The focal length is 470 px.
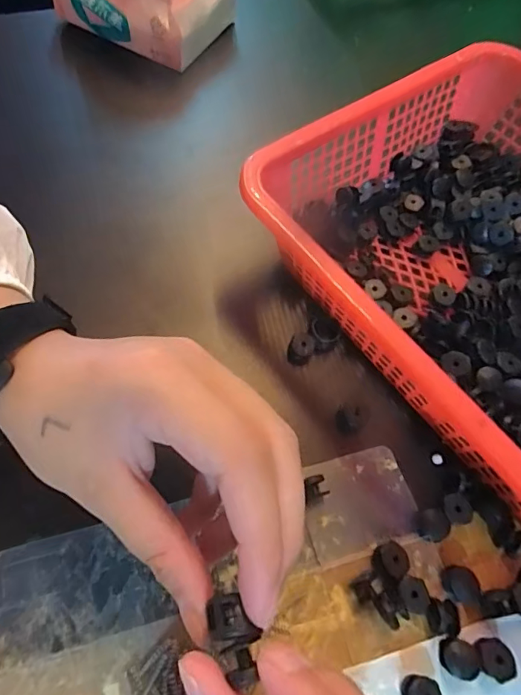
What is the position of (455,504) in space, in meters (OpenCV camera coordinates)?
(0.087, 0.067, 0.255)

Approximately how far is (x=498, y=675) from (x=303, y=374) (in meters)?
0.150

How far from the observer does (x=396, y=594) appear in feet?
0.771

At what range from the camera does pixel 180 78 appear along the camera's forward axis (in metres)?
0.411

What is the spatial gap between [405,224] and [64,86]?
1.247ft

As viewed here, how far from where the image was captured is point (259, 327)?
0.327 meters

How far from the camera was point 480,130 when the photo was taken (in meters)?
0.332

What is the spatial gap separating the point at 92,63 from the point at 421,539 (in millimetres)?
467

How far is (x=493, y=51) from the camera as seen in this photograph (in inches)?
11.67

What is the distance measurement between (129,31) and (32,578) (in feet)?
1.235

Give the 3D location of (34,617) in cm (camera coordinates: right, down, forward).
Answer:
(-10.0, 11.1, 21.3)

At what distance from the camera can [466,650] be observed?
0.233m

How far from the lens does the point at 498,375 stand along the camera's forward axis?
10.60 inches

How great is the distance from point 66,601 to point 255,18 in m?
0.498

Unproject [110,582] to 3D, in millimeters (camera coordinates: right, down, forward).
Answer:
(-70, 99, 223)

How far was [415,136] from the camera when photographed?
0.312 meters

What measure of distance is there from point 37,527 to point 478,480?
213mm

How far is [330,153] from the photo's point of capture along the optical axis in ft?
0.875
